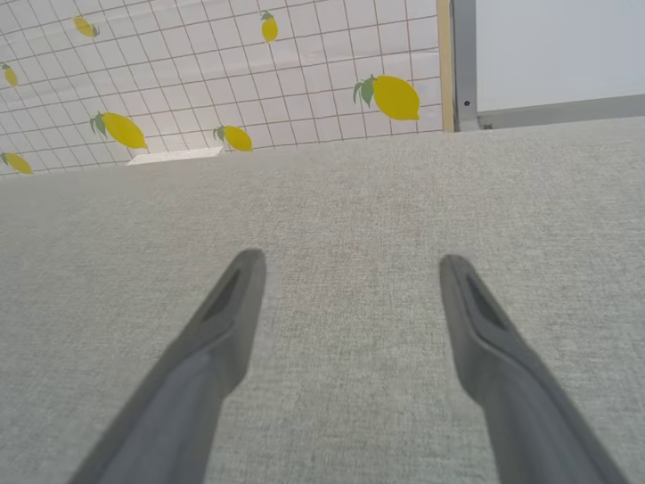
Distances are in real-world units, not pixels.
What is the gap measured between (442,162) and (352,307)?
136 millimetres

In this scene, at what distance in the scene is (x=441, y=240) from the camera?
21.4cm

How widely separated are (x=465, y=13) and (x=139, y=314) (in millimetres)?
800

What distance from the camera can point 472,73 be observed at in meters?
0.847

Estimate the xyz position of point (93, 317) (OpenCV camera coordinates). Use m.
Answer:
(-0.113, 0.037, 0.220)

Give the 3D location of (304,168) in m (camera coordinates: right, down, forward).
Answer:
(-0.013, -0.052, 0.314)

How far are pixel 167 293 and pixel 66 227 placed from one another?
0.435ft

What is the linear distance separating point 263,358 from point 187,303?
0.186 ft

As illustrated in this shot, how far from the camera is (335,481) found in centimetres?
13.8

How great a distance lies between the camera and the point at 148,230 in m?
0.278

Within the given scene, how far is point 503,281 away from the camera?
7.26 inches

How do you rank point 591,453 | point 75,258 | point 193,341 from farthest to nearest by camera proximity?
point 75,258 → point 193,341 → point 591,453

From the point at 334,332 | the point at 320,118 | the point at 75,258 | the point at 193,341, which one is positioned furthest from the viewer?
the point at 320,118

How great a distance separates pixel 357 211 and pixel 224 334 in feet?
0.565

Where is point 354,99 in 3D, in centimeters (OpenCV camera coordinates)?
(6.0, -26.4, 80.3)

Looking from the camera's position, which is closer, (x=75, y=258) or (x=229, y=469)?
(x=229, y=469)

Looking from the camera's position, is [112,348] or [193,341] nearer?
[193,341]

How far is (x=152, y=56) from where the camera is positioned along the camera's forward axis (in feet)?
2.717

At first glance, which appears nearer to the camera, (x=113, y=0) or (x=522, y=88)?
(x=113, y=0)

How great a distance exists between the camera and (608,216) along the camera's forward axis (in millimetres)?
205

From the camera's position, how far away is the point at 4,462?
16.7cm

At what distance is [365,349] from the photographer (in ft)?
0.566

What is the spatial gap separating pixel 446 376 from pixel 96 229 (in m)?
0.244
